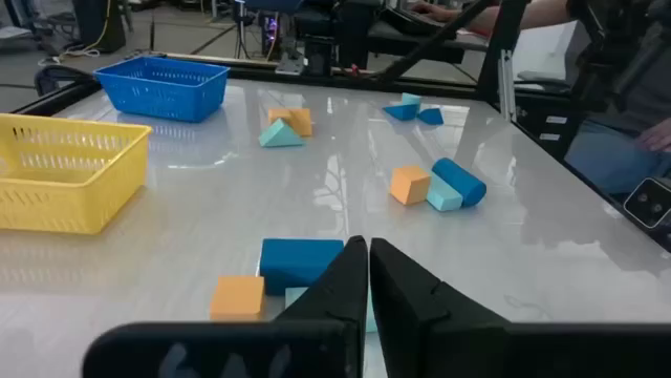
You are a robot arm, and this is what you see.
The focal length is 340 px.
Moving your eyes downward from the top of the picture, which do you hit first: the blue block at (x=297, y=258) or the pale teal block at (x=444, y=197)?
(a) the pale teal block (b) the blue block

a

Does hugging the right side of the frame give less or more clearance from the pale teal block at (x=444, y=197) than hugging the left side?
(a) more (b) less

b

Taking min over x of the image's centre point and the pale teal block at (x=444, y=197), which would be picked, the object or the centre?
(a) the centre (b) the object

a

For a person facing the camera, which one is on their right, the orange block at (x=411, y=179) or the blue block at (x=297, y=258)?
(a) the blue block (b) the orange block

a

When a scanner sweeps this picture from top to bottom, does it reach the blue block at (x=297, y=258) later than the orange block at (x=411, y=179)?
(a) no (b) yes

b

